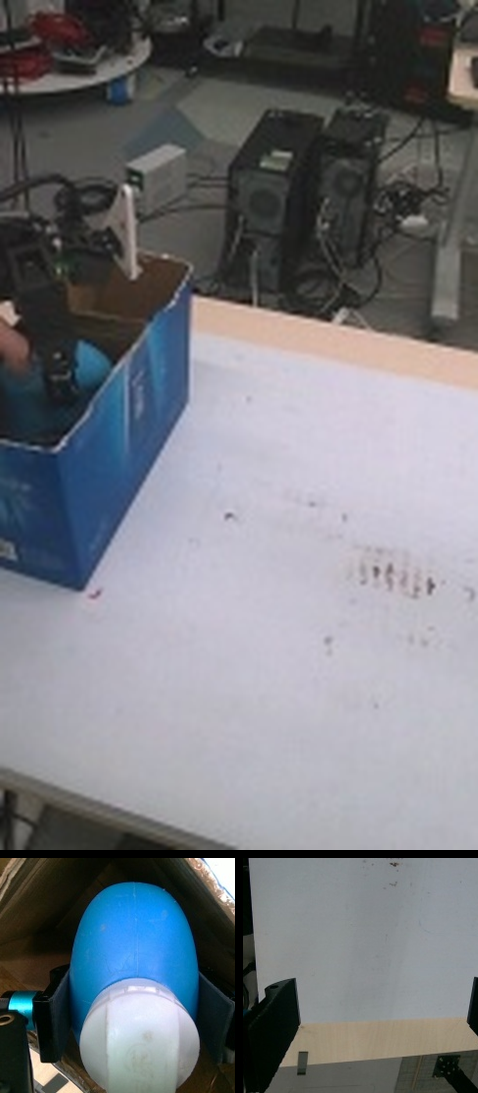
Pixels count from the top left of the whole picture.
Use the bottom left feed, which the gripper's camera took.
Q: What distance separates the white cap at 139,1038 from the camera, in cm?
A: Roughly 5.9 centimetres
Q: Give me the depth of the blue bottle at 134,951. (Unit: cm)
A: Roughly 8.3 centimetres
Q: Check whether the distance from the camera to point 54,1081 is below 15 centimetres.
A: No
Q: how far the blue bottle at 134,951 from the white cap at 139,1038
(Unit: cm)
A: Roughly 3.6 centimetres
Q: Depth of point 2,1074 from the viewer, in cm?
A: Roughly 5.0 centimetres
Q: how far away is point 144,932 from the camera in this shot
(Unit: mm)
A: Roughly 85 millimetres
